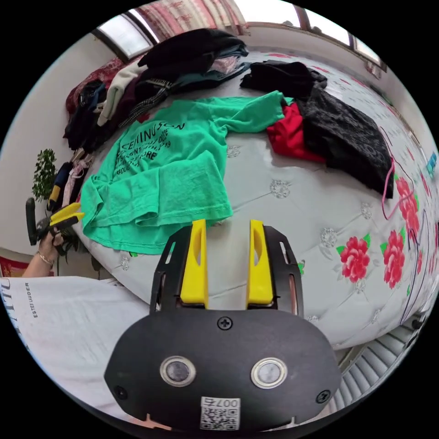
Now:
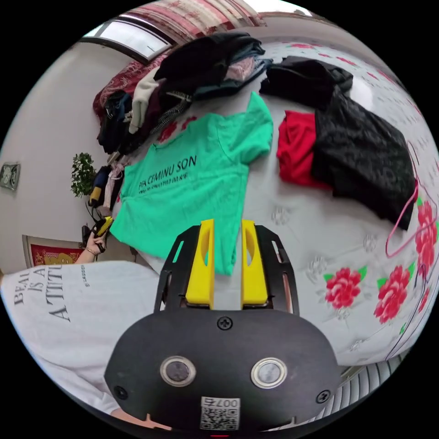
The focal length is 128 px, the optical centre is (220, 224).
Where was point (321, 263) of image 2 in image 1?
[331, 234]
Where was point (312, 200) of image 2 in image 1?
[308, 172]
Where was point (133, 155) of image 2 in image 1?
[97, 152]
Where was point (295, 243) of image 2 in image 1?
[301, 216]
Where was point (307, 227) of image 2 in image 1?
[310, 199]
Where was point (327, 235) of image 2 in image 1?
[330, 205]
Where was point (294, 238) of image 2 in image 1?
[299, 211]
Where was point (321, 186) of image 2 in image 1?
[315, 158]
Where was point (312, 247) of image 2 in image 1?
[319, 218]
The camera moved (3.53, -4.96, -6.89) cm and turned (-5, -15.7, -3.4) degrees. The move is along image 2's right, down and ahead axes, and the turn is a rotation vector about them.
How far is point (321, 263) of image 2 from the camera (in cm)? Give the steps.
Same point in image 1: (331, 234)
Lens distortion: too large to triangulate
Estimated depth ≈ 17.2 cm
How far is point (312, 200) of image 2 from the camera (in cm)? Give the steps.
Same point in image 1: (308, 172)
Lens distortion: too large to triangulate
Estimated depth ≈ 19.2 cm
